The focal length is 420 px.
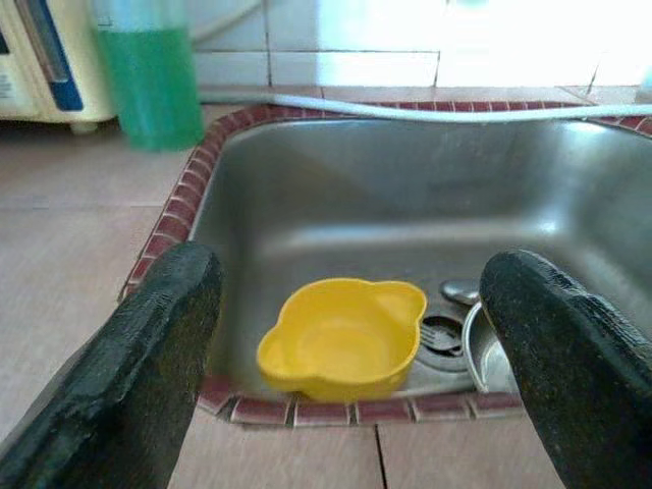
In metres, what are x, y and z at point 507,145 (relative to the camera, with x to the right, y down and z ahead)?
(0.189, -0.105, 0.431)

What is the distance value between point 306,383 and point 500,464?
166mm

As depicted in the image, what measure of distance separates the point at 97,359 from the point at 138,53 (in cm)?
26.5

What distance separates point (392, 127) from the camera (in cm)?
40.9

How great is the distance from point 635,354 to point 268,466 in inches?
3.91

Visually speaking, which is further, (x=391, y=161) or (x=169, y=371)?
(x=391, y=161)

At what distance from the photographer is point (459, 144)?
426 millimetres

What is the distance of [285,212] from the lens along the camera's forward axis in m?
0.430

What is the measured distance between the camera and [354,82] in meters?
0.465

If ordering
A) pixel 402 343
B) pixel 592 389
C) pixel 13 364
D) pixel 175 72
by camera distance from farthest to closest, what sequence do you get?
1. pixel 402 343
2. pixel 175 72
3. pixel 13 364
4. pixel 592 389

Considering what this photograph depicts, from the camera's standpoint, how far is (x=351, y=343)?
0.333 meters

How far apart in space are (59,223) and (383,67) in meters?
0.367

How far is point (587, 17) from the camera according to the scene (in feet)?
1.479

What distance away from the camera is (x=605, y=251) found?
0.424 metres

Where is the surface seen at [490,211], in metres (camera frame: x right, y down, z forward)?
(0.189, -0.039, 0.478)

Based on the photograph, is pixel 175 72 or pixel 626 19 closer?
pixel 175 72

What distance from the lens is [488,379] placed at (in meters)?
0.315

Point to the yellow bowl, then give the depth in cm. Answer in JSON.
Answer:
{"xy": [342, 342], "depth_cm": 33.4}
